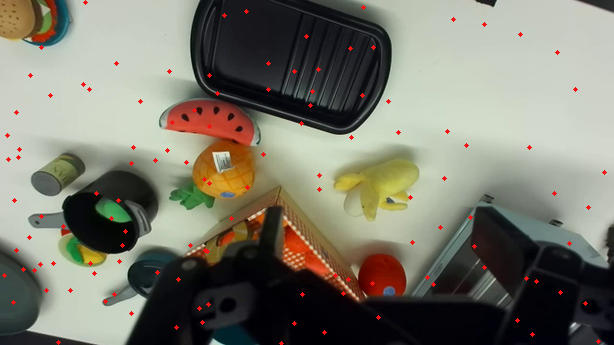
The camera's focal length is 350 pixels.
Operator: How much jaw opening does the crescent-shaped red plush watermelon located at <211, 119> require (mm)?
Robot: It's about 50 mm across.
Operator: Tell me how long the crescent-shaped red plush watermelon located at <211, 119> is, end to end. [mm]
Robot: 123 mm.
